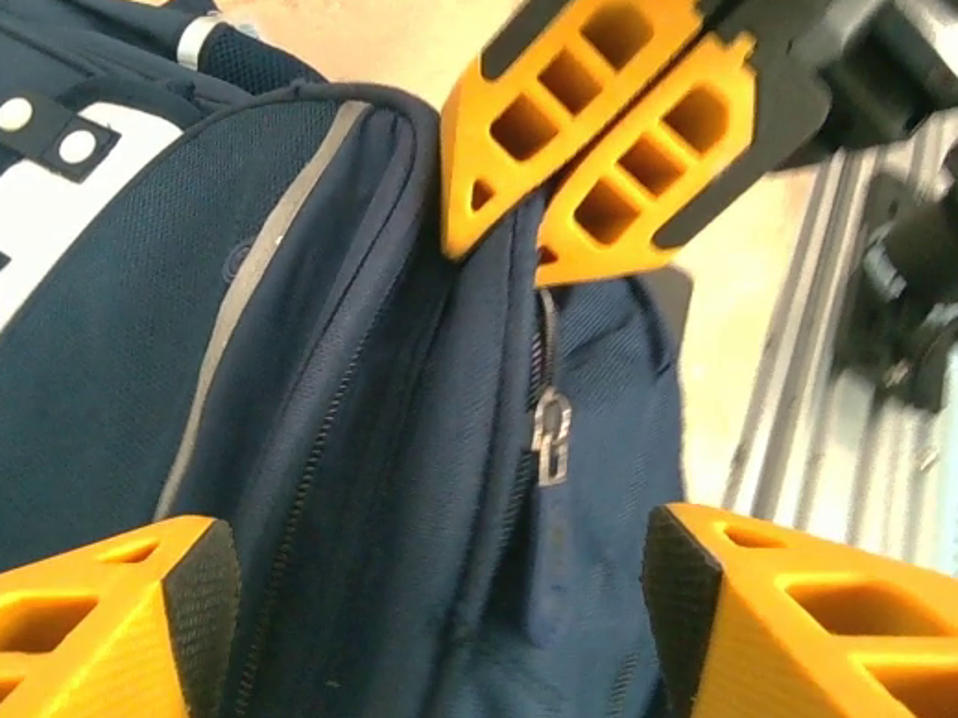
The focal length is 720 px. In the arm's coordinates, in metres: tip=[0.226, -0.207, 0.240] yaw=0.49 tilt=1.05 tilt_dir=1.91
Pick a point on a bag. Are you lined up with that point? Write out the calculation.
Bag: at (152, 287)
Going straight down, the gripper lands at: (359, 603)
Offset right in the picture ≈ -0.062 m
Offset up in the picture ≈ 0.101 m
Picture right, in the arm's axes = (cos(yaw), sin(yaw)) = (cos(0.49), sin(0.49)) = (0.882, 0.471)
Picture up, in the arm's axes = (-sin(yaw), cos(yaw)) = (-0.471, 0.882)
Move = offset right × picture right + offset up × picture up = -0.062 × (0.882, 0.471) + 0.101 × (-0.471, 0.882) = (-0.102, 0.060) m
Target = tip + move = (0.226, -0.207) + (-0.102, 0.060) = (0.124, -0.147) m
Length of the move = √((-0.102)² + 0.060²) = 0.118 m
Lined up (within 0.02 m)? 0.118 ≥ 0.02, so no
